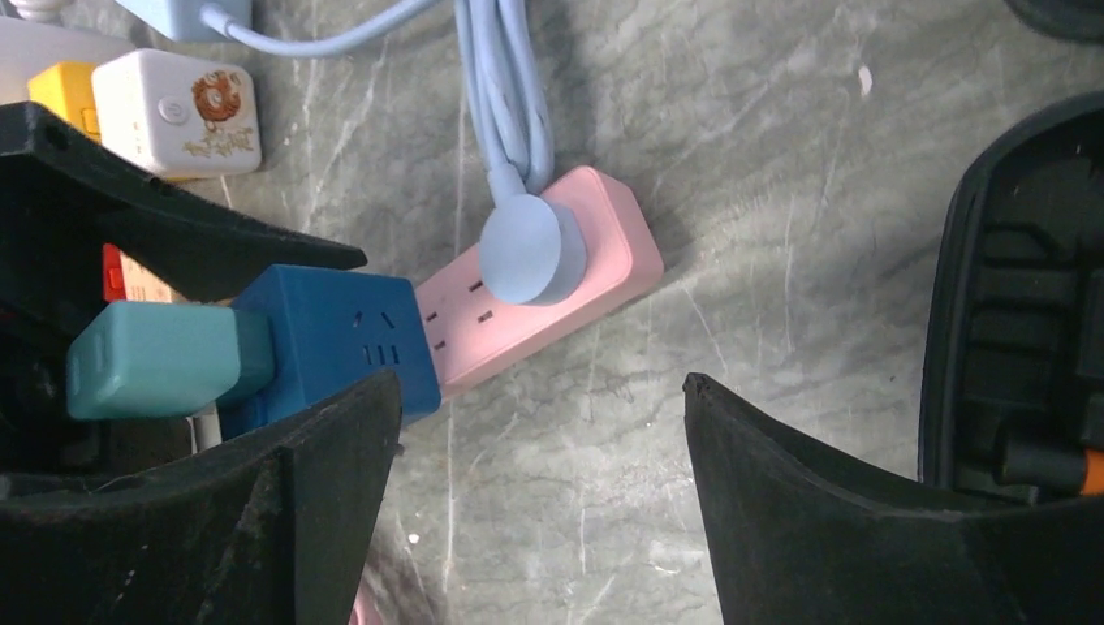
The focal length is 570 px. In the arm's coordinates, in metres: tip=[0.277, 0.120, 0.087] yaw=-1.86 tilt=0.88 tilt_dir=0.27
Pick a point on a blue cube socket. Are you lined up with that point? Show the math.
Blue cube socket: at (343, 313)
Going straight down, the gripper lands at: (658, 331)
Offset right in the image ~ -0.094 m
Offset up in the image ~ 0.008 m
Image right, in the arm's axes = (cos(yaw), sin(yaw)) = (cos(-1.86), sin(-1.86)) = (-0.285, -0.958)
Image up, in the arm's axes = (-sin(yaw), cos(yaw)) = (0.958, -0.285)
Move = offset right * image right + offset up * image up = -0.094 * (-0.285, -0.958) + 0.008 * (0.958, -0.285) = (0.034, 0.088) m
New position = tip + move = (0.277, 0.120) + (0.034, 0.088) = (0.311, 0.208) m
Length of the move = sqrt(0.034**2 + 0.088**2) = 0.094 m
Lined up (within 0.02 m)? 0.094 >= 0.02, so no
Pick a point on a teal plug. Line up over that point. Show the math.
Teal plug: at (163, 358)
Going straight down, the gripper lands at: (658, 331)
Offset right in the image ~ -0.101 m
Offset up in the image ~ 0.002 m
Image right, in the arm's axes = (cos(yaw), sin(yaw)) = (cos(-1.86), sin(-1.86)) = (-0.285, -0.958)
Image up, in the arm's axes = (-sin(yaw), cos(yaw)) = (0.958, -0.285)
Move = offset right * image right + offset up * image up = -0.101 * (-0.285, -0.958) + 0.002 * (0.958, -0.285) = (0.031, 0.096) m
New position = tip + move = (0.277, 0.120) + (0.031, 0.096) = (0.308, 0.216) m
Length of the move = sqrt(0.031**2 + 0.096**2) = 0.101 m
Already lined up (within 0.02 m)? 0.101 >= 0.02, so no
